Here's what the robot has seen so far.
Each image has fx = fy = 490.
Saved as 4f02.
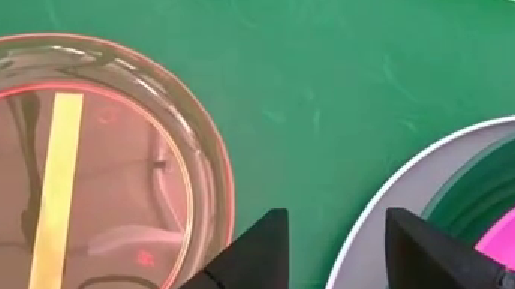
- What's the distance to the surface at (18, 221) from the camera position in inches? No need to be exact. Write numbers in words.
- eight inches
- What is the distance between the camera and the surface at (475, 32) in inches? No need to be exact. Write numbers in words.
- eleven inches
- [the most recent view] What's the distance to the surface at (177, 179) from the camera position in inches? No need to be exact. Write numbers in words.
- nine inches
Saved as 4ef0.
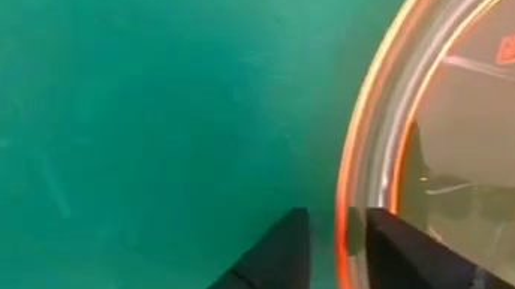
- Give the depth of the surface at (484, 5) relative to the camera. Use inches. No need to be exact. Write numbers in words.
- four inches
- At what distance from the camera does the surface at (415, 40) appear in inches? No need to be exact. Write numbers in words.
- four inches
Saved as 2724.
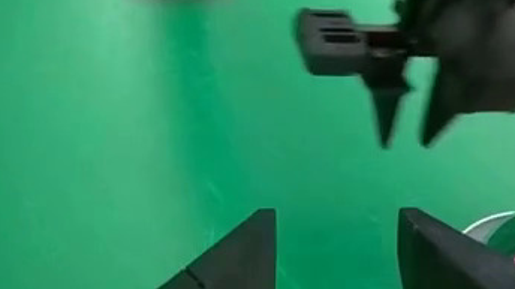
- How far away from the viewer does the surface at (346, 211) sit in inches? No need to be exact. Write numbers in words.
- fifteen inches
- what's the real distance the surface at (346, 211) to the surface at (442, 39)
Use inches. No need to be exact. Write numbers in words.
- seven inches
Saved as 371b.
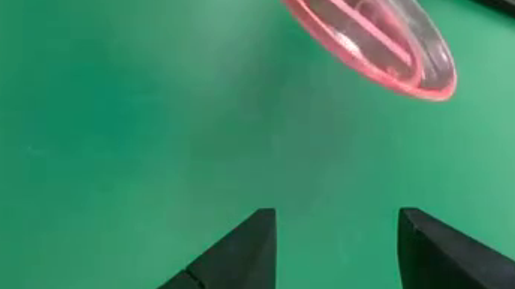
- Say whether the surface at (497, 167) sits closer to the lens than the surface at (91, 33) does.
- no
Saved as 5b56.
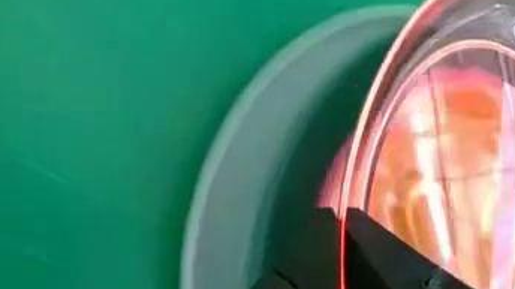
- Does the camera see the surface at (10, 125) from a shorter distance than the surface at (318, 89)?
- yes
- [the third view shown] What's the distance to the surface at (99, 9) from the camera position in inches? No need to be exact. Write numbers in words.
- twenty inches
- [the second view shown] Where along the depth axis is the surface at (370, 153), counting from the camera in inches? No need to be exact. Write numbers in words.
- four inches
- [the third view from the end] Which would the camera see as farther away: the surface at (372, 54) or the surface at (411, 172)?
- the surface at (411, 172)
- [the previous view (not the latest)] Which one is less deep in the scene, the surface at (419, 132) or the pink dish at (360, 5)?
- the pink dish at (360, 5)
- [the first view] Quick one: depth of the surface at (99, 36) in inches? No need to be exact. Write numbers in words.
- nine inches
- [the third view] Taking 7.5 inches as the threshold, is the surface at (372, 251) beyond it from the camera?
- yes
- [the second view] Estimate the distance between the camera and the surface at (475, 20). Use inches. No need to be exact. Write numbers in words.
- four inches
